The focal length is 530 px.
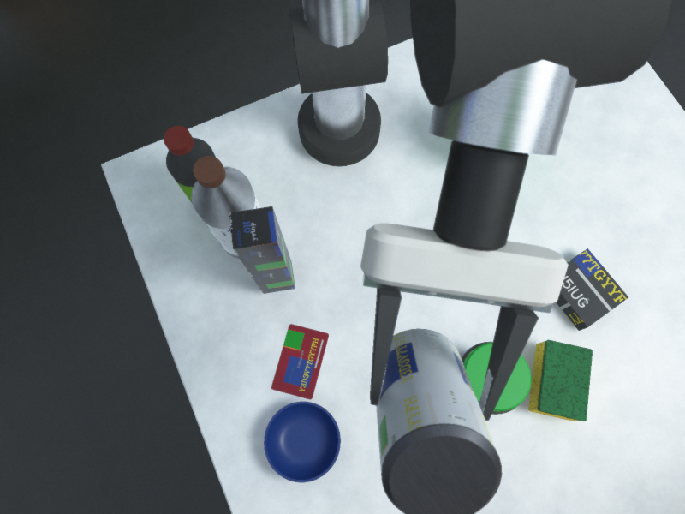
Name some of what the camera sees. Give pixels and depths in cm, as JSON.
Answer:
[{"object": "bottle", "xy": [221, 197], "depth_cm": 55.4}, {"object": "sponge", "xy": [561, 380], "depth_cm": 62.7}, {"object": "box", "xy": [588, 291], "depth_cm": 67.1}, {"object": "bowl", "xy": [302, 441], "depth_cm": 64.3}]

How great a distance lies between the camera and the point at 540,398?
62.2cm

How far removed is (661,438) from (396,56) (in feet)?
2.07

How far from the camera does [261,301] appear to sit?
69.7 cm

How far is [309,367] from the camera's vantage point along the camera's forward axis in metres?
0.67

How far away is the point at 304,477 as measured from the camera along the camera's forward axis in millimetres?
616

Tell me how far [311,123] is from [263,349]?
0.31 metres

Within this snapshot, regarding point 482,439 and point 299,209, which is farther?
point 299,209

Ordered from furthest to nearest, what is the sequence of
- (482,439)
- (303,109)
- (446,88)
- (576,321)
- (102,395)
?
(102,395), (303,109), (576,321), (482,439), (446,88)

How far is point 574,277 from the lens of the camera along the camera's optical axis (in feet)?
2.22

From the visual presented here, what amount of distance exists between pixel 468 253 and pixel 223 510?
4.329 ft

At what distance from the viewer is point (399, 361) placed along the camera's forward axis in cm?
35.2

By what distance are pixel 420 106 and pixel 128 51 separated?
4.528ft

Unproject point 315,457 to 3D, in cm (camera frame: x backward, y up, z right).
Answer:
(-63.7, -24.2, -3.3)

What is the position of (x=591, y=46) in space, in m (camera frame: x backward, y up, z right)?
(-0.240, 0.096, 0.113)

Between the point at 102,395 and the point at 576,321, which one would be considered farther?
the point at 102,395

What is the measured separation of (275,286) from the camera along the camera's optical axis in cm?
67.3

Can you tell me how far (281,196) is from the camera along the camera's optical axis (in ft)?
2.43
